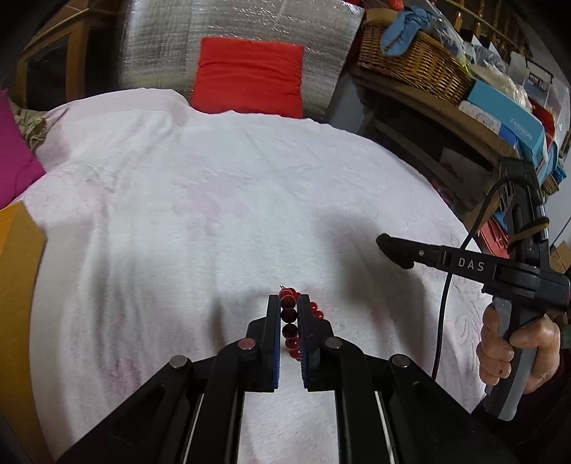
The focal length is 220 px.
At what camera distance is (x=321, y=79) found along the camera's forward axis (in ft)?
2.485

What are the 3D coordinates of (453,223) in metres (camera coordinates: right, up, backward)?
(0.393, 0.049, -0.402)

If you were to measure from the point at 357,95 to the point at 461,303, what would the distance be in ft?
3.445

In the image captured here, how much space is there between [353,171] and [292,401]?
1.268ft

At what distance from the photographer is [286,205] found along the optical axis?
262mm

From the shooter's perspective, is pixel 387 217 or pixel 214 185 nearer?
pixel 214 185

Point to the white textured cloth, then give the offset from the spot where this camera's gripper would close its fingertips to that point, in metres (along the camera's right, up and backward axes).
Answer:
(214,213), offset (-0.076, 0.068, -0.095)

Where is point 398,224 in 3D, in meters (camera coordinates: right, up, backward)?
(0.178, 0.032, -0.313)

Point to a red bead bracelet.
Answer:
(289,323)

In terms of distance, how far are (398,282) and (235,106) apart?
0.667m

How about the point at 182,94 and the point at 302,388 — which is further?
the point at 182,94

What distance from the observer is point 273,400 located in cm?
12.5

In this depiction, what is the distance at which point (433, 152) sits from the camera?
0.721 meters

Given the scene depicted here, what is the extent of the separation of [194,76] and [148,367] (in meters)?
0.972

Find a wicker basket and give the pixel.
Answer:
[409,64]

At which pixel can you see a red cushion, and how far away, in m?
(250,78), 0.582 m

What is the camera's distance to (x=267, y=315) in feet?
0.323

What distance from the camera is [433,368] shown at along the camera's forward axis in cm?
16.2

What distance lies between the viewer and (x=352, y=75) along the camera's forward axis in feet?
2.485

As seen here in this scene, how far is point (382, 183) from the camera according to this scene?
400 mm
